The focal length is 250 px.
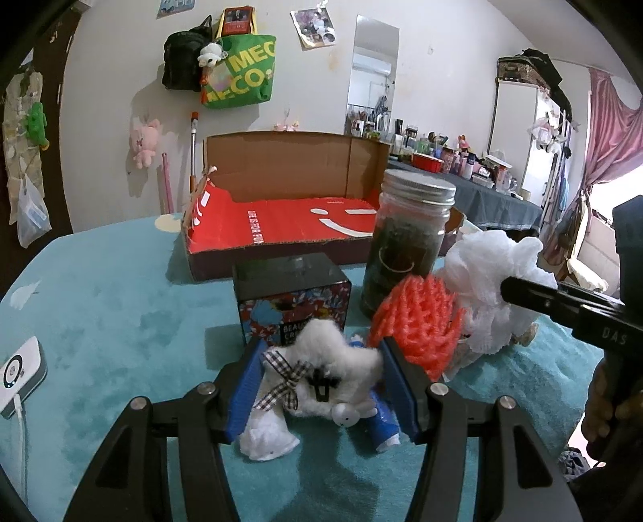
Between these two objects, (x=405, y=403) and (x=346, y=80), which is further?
(x=346, y=80)

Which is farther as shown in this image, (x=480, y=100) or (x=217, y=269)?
(x=480, y=100)

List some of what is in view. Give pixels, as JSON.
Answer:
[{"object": "teal cloth", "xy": [105, 305]}]

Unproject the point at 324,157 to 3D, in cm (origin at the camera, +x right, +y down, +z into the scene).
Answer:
(0.4, -24.2, 45.0)

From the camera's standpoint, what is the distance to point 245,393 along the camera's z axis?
82 mm

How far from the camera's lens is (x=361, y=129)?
1248 millimetres

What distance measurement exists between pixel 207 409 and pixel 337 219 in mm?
376

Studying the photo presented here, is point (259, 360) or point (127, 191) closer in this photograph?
point (259, 360)

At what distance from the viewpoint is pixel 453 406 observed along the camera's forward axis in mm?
63

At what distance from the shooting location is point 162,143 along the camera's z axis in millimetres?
939

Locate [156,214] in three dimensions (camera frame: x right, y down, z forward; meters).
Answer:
(-0.941, -0.368, 1.142)

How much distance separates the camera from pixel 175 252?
282 mm

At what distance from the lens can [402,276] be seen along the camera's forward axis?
0.599ft

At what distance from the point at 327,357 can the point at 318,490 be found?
8.1 cm

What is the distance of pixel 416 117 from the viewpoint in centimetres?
126.2

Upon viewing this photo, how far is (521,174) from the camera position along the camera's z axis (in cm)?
127.3

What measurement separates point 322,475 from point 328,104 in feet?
4.80

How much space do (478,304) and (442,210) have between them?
0.07 meters
